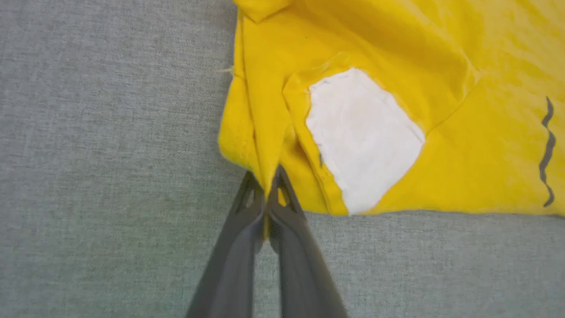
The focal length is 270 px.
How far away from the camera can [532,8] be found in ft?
0.729

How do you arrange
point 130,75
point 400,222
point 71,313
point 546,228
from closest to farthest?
point 71,313
point 130,75
point 400,222
point 546,228

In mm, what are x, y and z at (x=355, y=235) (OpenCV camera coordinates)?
(35, 37, 133)

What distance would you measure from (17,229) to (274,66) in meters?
0.127

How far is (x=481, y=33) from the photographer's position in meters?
0.189

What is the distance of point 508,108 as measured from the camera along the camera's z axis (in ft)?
0.571

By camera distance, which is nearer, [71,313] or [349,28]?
[71,313]

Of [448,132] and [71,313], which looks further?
[448,132]

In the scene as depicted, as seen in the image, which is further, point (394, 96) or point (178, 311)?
point (394, 96)

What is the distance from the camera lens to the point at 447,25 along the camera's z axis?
0.596 feet

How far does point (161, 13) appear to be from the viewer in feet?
0.411

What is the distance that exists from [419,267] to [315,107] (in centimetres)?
9.7

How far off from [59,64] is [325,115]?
0.122m

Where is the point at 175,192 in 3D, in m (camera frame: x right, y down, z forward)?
(-0.046, 0.015, 0.112)

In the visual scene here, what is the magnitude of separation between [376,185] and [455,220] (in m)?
0.062

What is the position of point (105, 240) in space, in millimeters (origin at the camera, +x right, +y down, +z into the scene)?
(-72, 33, 102)

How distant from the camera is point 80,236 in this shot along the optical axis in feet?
0.326

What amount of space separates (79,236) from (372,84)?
0.502 ft

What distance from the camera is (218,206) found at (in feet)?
0.383

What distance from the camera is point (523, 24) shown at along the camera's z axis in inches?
8.50

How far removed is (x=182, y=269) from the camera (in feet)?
0.356

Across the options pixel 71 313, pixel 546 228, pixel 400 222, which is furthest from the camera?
pixel 546 228
